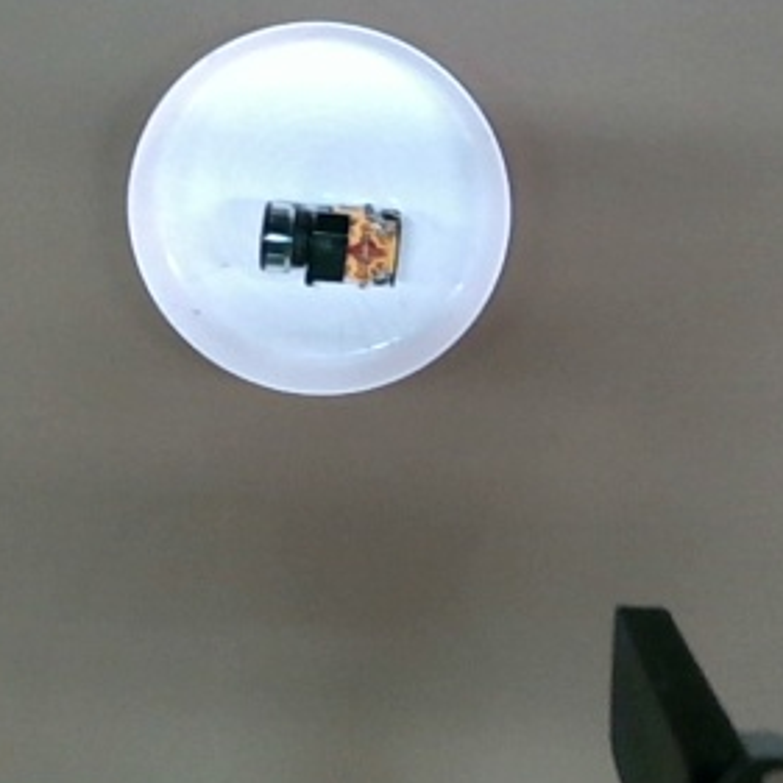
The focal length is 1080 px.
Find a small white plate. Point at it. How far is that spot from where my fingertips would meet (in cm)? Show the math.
Where the fingertips would meet: at (306, 633), depth ≈ 16.4 cm
Small white plate: at (305, 112), depth ≈ 52.6 cm
Forward = object depth − fingertip depth = 52.6 − 16.4 = 36.2 cm
Right of the fingertips ≈ -2.4 cm
Down from the fingertips ≈ -12.2 cm
Distance = √(forward² + right² + down²) = √(36.2² + (-2.4)² + (-12.2)²) = 38.3 cm
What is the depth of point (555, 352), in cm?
55.7
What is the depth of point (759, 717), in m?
0.605
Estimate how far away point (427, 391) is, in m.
0.563
